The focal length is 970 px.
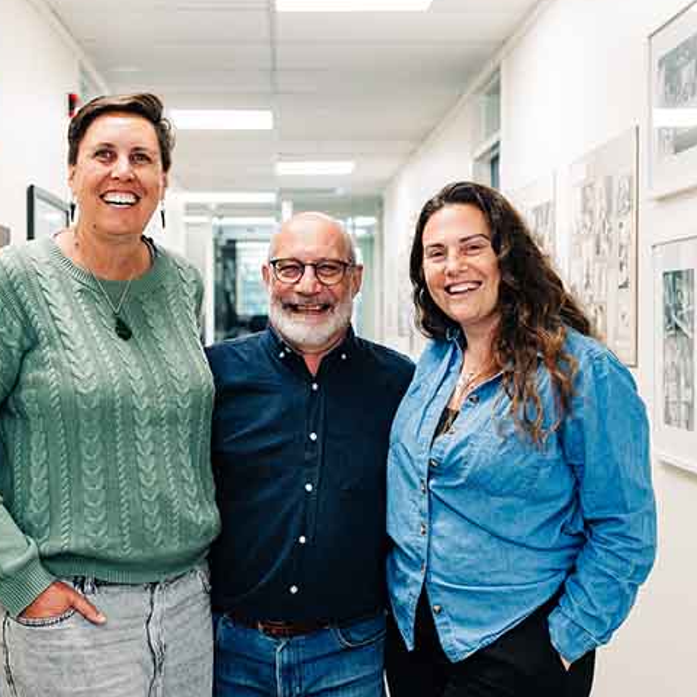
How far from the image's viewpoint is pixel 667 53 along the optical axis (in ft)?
8.02

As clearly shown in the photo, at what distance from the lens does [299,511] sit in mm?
1669

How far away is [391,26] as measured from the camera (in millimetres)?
4163

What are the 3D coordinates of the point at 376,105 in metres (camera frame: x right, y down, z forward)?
(0.17, -1.46, 5.85)

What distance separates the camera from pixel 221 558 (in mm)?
1677

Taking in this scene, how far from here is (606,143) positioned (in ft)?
9.74

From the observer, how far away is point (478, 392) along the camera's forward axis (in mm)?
1602

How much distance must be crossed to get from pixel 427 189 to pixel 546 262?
5.59m

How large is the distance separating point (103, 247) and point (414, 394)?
60 cm

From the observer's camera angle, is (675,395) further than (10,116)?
No

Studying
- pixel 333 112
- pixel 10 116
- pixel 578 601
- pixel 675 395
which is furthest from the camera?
pixel 333 112

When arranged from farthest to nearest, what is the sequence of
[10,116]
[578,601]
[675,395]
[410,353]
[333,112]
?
1. [410,353]
2. [333,112]
3. [10,116]
4. [675,395]
5. [578,601]

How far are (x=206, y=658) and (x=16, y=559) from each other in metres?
0.39

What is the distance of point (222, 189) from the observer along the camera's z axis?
943 centimetres

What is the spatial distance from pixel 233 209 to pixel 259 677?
32.6ft

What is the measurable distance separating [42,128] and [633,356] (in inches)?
91.5

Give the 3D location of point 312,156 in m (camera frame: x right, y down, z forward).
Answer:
(-0.29, -1.54, 7.79)

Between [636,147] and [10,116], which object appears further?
[10,116]

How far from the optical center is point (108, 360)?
4.75 feet

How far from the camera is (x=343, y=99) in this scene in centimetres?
567

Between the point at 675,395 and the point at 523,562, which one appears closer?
the point at 523,562

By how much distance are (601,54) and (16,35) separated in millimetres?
1973

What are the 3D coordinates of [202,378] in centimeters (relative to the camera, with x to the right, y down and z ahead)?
(-24, 5, 157)
